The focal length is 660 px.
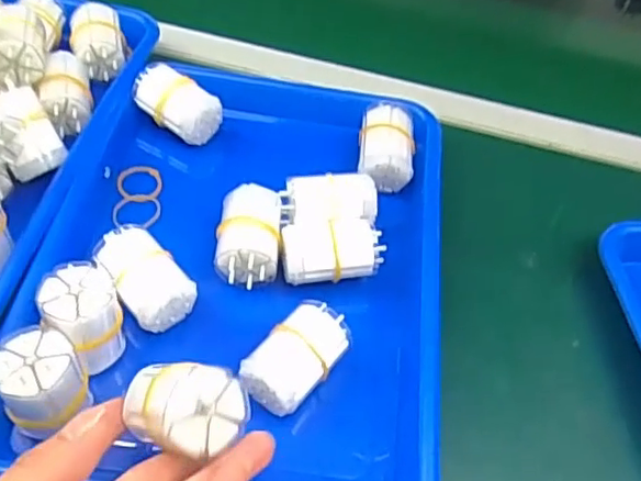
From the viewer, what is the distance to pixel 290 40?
214.7 centimetres

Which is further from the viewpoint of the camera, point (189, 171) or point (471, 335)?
point (189, 171)

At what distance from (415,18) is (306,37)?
1.145 feet

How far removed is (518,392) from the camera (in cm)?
41.3

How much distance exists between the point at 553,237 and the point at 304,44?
178.1 cm

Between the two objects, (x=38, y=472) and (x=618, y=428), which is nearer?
(x=38, y=472)

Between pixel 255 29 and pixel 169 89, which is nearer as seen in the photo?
pixel 169 89

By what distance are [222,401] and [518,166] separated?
35.6 cm

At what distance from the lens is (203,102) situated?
1.609 feet

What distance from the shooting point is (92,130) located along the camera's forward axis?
0.47 m

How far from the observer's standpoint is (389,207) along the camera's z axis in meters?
0.49

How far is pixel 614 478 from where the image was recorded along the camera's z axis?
386 mm

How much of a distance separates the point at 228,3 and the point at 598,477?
1.98m

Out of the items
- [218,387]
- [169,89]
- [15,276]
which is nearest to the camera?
[218,387]

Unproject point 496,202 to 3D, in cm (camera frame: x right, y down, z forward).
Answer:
(14.0, -3.0, 52.8)

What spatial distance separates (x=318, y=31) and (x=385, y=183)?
1748mm

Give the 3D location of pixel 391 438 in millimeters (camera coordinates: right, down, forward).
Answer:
(41, 114, 381)

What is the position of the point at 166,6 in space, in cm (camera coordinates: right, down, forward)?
(-50.3, -76.5, 216.9)

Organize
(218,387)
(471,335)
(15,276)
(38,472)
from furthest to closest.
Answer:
(471,335)
(15,276)
(218,387)
(38,472)

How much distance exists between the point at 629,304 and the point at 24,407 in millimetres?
356

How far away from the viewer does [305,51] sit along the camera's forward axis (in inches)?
85.62

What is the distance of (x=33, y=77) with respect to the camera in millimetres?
472

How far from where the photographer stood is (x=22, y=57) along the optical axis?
1.512 feet
